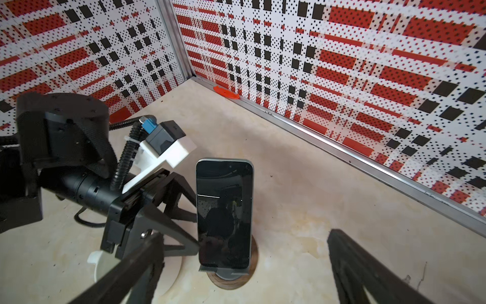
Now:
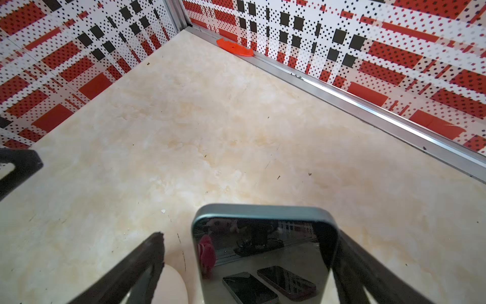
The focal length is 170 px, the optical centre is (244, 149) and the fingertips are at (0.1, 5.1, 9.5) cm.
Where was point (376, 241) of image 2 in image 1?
[311, 217]
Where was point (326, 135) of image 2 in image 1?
[284, 151]
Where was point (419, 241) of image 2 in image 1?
[337, 217]
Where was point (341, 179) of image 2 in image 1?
[291, 179]
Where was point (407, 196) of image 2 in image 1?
[333, 190]
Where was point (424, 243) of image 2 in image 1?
[340, 218]
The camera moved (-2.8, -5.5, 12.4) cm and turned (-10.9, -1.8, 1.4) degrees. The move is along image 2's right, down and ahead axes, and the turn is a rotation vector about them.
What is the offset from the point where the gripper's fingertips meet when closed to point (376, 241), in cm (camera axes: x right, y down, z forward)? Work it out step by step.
In image 1: (311, 217)
Lens distortion: small
Without the rotation = (311, 217) rotated by (10.9, 1.8, -1.4) degrees = (315, 181)
Disparity in x = 315 − 376 = -61 px
Pixels from centre = 315 − 244 = 71 px
Depth = (focal length × move right − pixels from centre × move ahead) ÷ disparity = (170 × (-2.8) − 71 × 12.4) ÷ (-61) = (-476 − 880.4) ÷ (-61) = -1356.4 ÷ (-61) = 22.2 cm
Right of the camera ≈ 17.2 cm
Down from the camera ≈ 11.1 cm
From the fingertips = (right, down, depth) − fingertips = (17.2, 11.1, 22.2) − (0.1, 5.1, 9.5) = (17.1, 6.0, 12.7) cm
If I closed now, would that point be between the fingertips? no
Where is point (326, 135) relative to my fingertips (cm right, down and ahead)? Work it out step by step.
In image 1: (284, 151)
Lens distortion: small
Without the rotation = (284, 151) rotated by (10.9, 1.8, -1.4) degrees = (290, 117)
Disparity in x = 290 − 326 = -36 px
Pixels from centre = 290 − 244 = 46 px
Depth = (focal length × move right − pixels from centre × move ahead) ÷ disparity = (170 × (-2.8) − 46 × 12.4) ÷ (-36) = (-476 − 570.4) ÷ (-36) = -1046.4 ÷ (-36) = 29.1 cm
Right of the camera = (x − centre x) × depth ÷ focal length = (326 − 244) × 29.1 ÷ 170 = 14.0 cm
Down from the camera = (y − centre y) × depth ÷ focal length = (135 − 149) × 29.1 ÷ 170 = -2.4 cm
From the fingertips = (right, down, depth) − fingertips = (14.0, -2.4, 29.1) − (0.1, 5.1, 9.5) = (13.9, -7.5, 19.6) cm
If I closed now, would that point be between the fingertips? no
